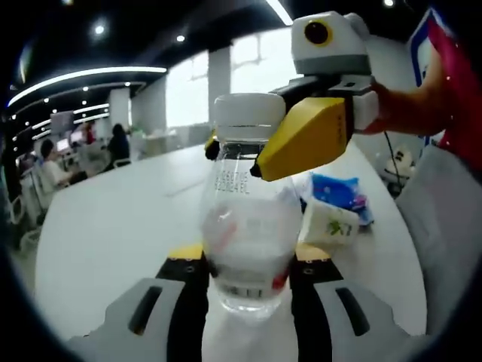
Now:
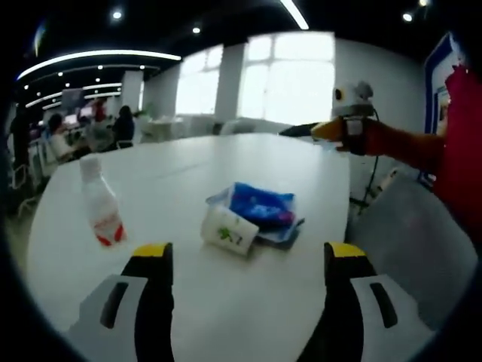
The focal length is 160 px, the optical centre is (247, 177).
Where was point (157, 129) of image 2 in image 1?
[152, 144]
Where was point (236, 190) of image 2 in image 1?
[313, 183]
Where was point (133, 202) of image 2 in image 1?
[174, 222]
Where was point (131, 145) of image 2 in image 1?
[129, 162]
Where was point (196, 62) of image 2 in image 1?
[182, 72]
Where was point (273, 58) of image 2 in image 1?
[261, 58]
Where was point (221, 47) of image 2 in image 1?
[206, 53]
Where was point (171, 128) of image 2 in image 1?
[166, 142]
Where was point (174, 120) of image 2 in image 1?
[168, 133]
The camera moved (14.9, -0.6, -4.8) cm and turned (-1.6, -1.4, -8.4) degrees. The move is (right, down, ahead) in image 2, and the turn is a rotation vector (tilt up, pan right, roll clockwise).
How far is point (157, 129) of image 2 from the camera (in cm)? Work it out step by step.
Match in image 1: (152, 144)
Lens distortion: too large to triangulate
Depth by eye: about 292.3 cm
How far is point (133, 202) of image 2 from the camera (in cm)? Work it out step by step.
Match in image 1: (174, 222)
Lens distortion: too large to triangulate
Depth by eye: about 33.5 cm
